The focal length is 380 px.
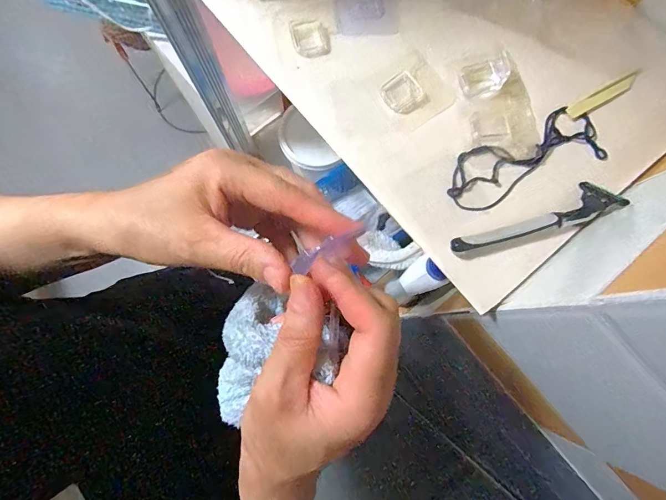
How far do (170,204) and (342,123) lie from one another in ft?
0.528

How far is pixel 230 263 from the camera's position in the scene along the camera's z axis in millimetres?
210

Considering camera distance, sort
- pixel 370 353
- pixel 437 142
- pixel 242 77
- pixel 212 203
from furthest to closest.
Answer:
pixel 242 77, pixel 437 142, pixel 212 203, pixel 370 353

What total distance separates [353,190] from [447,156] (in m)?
0.362

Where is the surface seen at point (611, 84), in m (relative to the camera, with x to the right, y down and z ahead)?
(0.231, -0.137, 0.314)

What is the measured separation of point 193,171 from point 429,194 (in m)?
0.178

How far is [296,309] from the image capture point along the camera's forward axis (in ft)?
0.629

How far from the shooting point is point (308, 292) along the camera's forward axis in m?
0.189

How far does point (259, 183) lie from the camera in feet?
0.710

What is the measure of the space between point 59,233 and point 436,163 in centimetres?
27.3

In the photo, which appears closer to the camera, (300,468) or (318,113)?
(300,468)

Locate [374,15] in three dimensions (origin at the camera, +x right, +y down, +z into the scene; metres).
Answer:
(0.036, -0.204, 0.330)

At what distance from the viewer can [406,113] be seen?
314mm

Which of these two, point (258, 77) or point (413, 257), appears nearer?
point (413, 257)

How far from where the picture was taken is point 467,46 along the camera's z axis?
0.315 m

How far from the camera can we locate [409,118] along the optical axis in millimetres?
313

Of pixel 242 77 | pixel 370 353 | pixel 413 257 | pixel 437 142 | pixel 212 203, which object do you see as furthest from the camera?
pixel 242 77

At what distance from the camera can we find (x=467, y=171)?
303 millimetres

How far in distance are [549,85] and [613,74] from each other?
2.18 inches

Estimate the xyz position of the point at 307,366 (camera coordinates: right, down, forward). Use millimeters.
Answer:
(-13, 60, 195)

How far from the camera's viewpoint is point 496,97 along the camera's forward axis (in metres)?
0.310

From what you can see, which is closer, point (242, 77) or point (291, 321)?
point (291, 321)

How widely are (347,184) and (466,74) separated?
0.361 m
